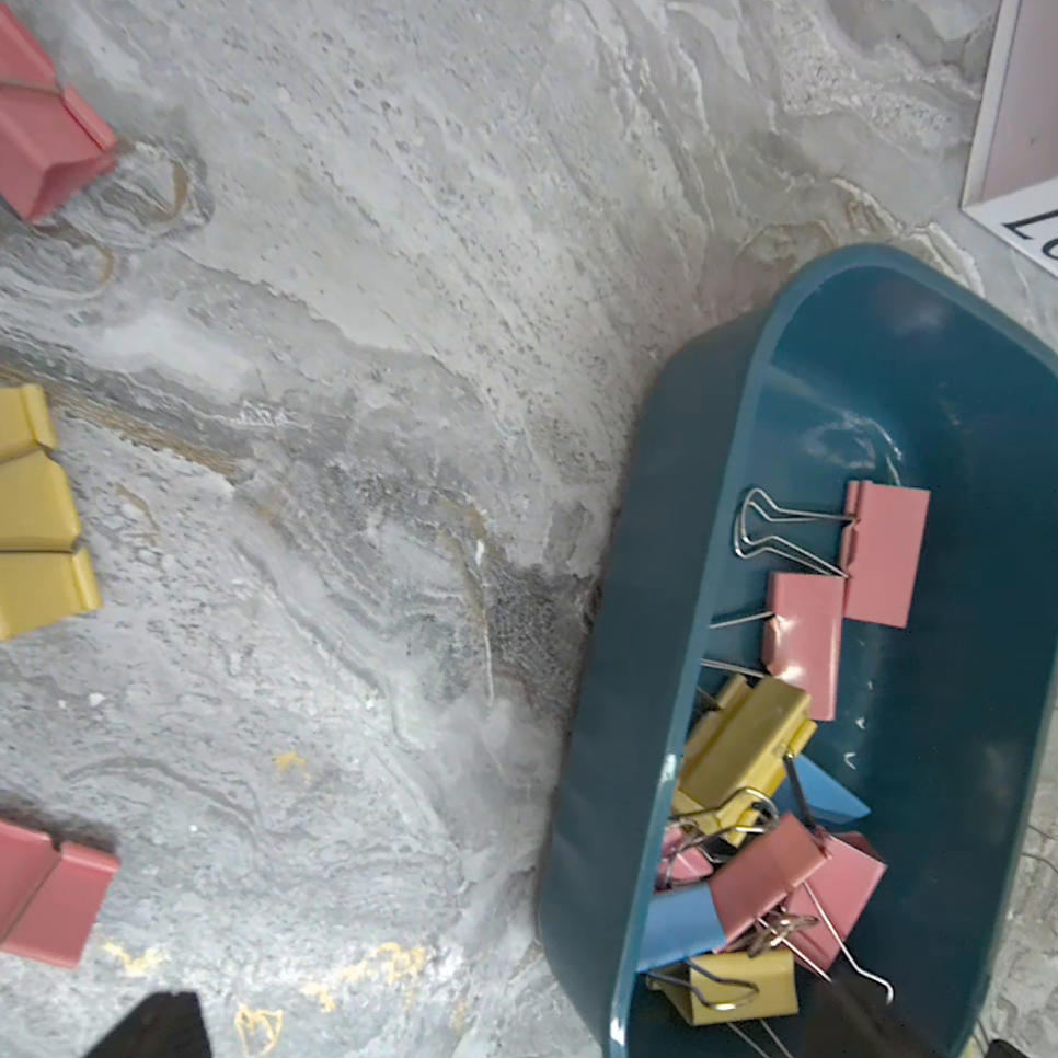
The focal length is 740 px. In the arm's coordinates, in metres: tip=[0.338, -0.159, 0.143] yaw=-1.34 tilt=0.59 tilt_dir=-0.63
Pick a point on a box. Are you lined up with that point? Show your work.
Box: at (594, 719)
Going straight down, the gripper lands at: (302, 744)
Offset right in the image ≈ 0.083 m
Offset up in the image ≈ 0.001 m
Image right, in the arm's axes = (cos(yaw), sin(yaw)) = (cos(-1.34), sin(-1.34)) = (0.229, -0.973)
Image up, in the arm's axes = (-sin(yaw), cos(yaw)) = (0.973, 0.229)
Move = offset right · image right + offset up · image up = 0.083 · (0.229, -0.973) + 0.001 · (0.973, 0.229) = (0.020, -0.081) m
Goal = tip + move = (0.338, -0.159) + (0.020, -0.081) = (0.358, -0.240) m
Length of the move = √(0.020² + (-0.081)²) = 0.083 m
Lined up (within 0.02 m)? 0.083 ≥ 0.02, so no
